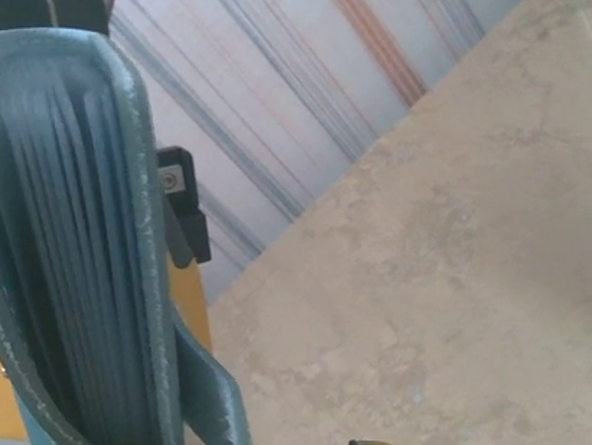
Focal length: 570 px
The camera's distance to the point at (575, 32) comes out to 24.3 in.
The camera's distance to the point at (217, 153) comes out to 28.6 in.
The point at (445, 200) has a depth from the camera of 22.3 in.
The point at (91, 97) appears at a camera distance of 2.5 in.
Comparing the point at (431, 28) with the point at (485, 377), the object at greater depth is the point at (431, 28).
From where the picture was taken, the point at (142, 281) is about 2.7 in away.
